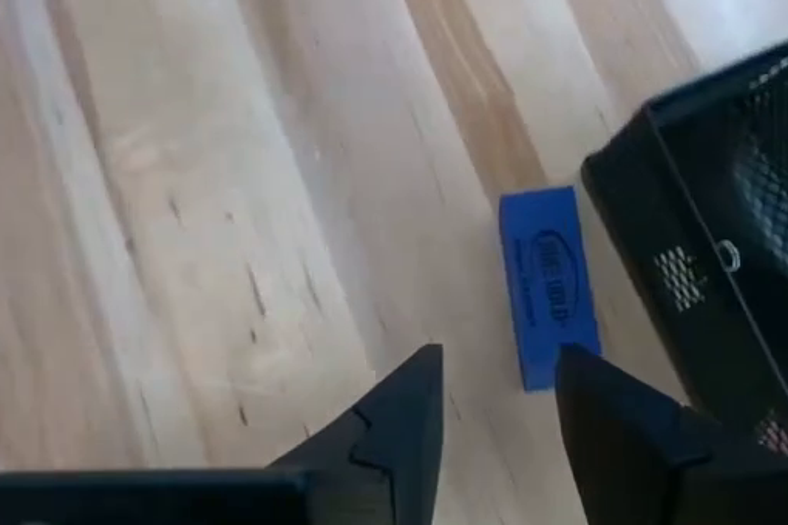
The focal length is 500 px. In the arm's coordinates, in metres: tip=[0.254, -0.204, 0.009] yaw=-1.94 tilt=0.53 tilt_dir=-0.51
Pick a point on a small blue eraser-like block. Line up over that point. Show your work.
Small blue eraser-like block: at (546, 306)
Going straight down, the gripper lands at: (492, 362)
Gap right in the image ≈ 0.012 m
Gap up in the image ≈ 0.013 m
Image right, in the arm's axes = (cos(yaw), sin(yaw)) = (cos(-1.94), sin(-1.94)) = (-0.361, -0.933)
Image up, in the arm's axes = (-sin(yaw), cos(yaw)) = (0.933, -0.361)
Move = gap right × image right + gap up × image up = 0.012 × (-0.361, -0.933) + 0.013 × (0.933, -0.361) = (0.008, -0.016) m
Goal = tip + move = (0.254, -0.204) + (0.008, -0.016) = (0.262, -0.220) m
Distance to move = √(0.008² + (-0.016)²) = 0.018 m
Lined up before the move (within 0.02 m)? 0.018 < 0.02, so yes
